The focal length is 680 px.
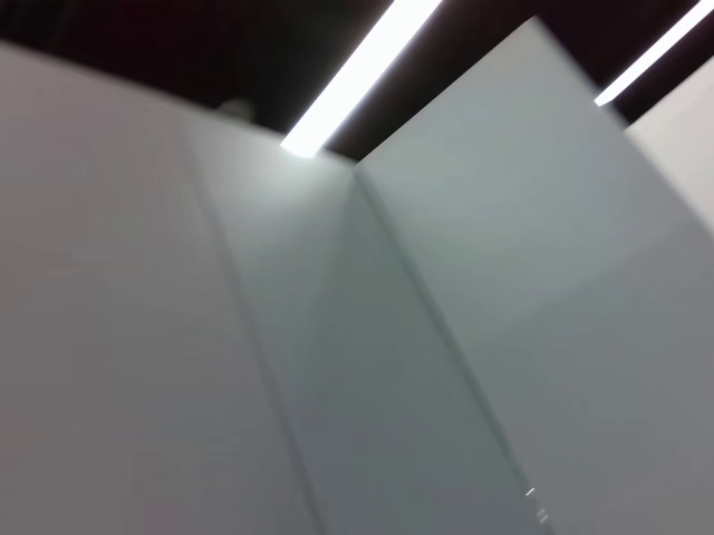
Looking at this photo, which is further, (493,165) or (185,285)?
(493,165)

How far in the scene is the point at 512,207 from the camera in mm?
1015

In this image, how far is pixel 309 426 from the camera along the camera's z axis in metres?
0.669

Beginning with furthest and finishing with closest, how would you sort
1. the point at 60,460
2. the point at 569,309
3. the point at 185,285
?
the point at 569,309 > the point at 185,285 > the point at 60,460

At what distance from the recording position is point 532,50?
1079 millimetres

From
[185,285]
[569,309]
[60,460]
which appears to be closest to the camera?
[60,460]

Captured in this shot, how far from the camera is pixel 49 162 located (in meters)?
0.645

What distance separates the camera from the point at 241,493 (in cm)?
56.6

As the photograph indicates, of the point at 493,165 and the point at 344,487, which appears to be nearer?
the point at 344,487

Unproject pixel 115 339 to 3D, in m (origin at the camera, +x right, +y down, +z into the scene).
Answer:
(-0.195, 0.058, 0.571)

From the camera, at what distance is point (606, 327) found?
88.7cm

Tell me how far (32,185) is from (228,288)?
208mm

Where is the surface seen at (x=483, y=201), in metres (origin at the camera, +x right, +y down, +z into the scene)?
(0.206, -0.107, 1.045)

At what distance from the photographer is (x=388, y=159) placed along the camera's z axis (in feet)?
3.830

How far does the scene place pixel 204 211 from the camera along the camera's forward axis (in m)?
0.773

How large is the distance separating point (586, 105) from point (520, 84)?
4.57 inches

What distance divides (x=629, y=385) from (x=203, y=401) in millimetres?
538

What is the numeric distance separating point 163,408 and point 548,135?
0.717 m

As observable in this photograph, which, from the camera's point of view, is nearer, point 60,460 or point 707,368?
point 60,460

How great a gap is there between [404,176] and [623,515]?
0.603 metres

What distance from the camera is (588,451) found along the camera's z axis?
0.840 m

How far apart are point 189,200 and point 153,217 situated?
0.070m

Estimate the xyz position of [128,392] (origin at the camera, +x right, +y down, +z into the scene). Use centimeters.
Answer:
(-17.7, 9.8, 54.8)
